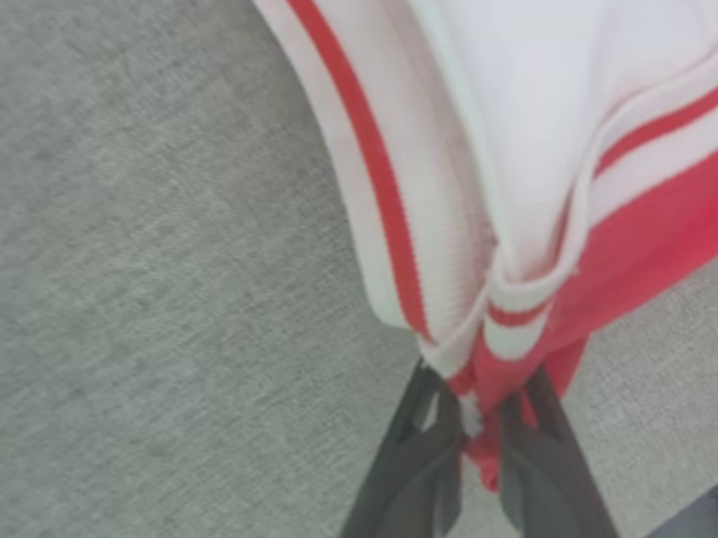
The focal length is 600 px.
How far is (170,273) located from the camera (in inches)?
5.51

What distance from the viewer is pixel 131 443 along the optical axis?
0.15m

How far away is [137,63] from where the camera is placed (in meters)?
0.13

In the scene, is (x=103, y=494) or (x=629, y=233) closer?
(x=629, y=233)

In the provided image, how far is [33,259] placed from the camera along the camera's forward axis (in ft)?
0.46

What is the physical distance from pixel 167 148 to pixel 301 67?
3.3 centimetres

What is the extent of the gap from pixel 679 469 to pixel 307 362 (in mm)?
111

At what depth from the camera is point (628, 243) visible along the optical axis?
12.8 centimetres

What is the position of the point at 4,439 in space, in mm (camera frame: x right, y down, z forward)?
(-76, 37, 146)

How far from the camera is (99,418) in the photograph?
145 mm

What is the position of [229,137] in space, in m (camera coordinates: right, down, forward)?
(-0.026, -0.027, 0.135)

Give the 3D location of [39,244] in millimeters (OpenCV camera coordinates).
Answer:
(-64, -5, 140)

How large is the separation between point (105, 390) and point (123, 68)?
68 mm

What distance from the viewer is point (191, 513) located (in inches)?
5.90

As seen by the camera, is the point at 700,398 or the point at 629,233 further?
the point at 700,398

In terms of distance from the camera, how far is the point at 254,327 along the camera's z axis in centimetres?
14.2

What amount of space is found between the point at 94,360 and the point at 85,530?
0.04m

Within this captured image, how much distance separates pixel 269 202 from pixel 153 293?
0.03m

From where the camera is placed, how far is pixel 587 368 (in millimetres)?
144
